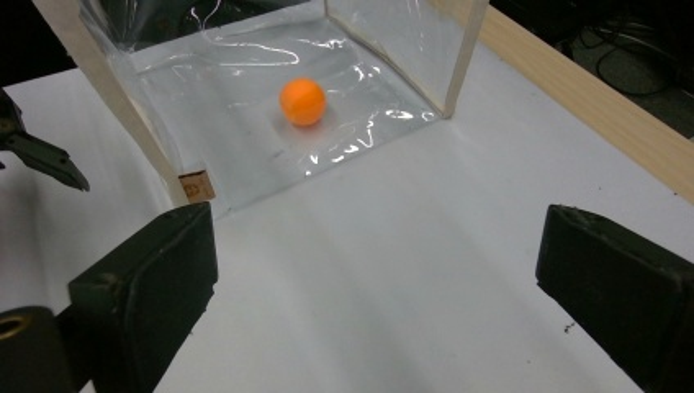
**Question:** From the camera's view, would pushing the orange ping-pong ball on its left side make it slide toward the wooden strip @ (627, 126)?
[A] yes
[B] no
**Answer:** [A]

**Question:** If the camera swivels sideways, in which direction, left or right, does the wooden strip get centred before it is lost?
[A] left
[B] right
**Answer:** [B]

